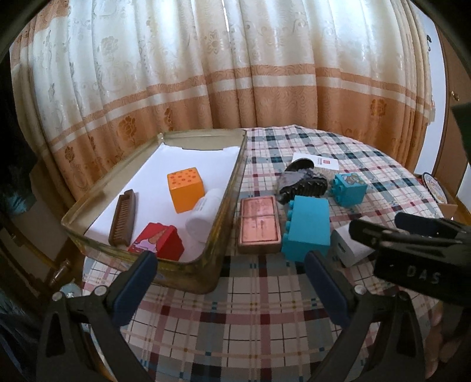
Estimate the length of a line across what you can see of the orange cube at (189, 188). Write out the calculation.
Actual size ≈ 3.9 cm
Edge pixels: (170, 194), (203, 185)
Apparent size = sqrt((203 - 170)^2 + (194 - 185)^2) = 34 px
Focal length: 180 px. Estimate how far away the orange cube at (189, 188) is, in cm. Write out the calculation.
Depth = focal length * actual size / apparent size = 180 * 3.9 / 34 = 20.6 cm
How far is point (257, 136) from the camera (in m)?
0.412
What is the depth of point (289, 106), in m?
0.452
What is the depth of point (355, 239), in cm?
12.3
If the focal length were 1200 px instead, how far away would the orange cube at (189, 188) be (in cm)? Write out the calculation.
Depth = focal length * actual size / apparent size = 1200 * 3.9 / 34 = 137.6 cm
